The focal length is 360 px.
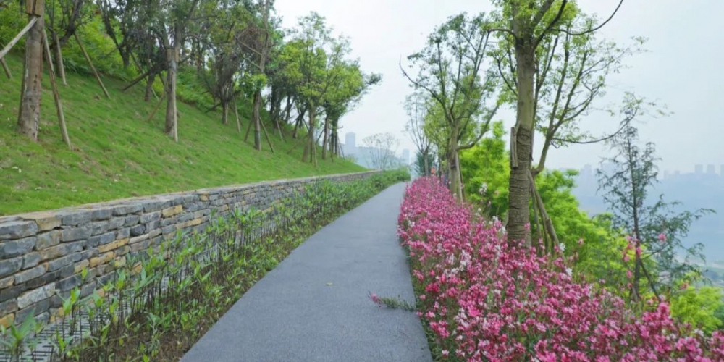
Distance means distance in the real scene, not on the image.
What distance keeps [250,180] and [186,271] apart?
9546 mm

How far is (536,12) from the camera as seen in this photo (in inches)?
232

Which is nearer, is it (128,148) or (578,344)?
(578,344)

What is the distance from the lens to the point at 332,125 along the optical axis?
34500 millimetres

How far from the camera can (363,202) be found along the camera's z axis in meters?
17.4

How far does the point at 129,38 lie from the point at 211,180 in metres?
10.8

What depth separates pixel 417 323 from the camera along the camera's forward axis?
170 inches

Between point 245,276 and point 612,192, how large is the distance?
54.3ft

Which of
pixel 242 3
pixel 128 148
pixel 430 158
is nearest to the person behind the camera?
pixel 128 148

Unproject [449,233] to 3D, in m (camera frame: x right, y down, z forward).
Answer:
(1.31, 0.78, 5.41)

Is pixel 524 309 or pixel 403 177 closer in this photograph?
pixel 524 309

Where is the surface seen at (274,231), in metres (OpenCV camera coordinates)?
(-1.99, 1.15, 8.27)

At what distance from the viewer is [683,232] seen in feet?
48.3

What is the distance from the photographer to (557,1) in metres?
7.19

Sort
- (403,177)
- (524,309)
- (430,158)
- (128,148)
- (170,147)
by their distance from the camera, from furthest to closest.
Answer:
(403,177), (430,158), (170,147), (128,148), (524,309)

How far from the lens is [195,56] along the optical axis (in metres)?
23.4

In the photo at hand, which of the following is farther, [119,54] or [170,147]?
[119,54]

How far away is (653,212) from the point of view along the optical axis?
595 inches

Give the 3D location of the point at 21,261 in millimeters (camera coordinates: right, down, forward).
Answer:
(-2980, 706, 3174)

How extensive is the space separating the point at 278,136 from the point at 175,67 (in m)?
14.6

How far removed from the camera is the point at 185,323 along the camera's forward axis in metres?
3.74

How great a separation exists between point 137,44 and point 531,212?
66.5 ft

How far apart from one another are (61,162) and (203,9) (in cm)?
1096
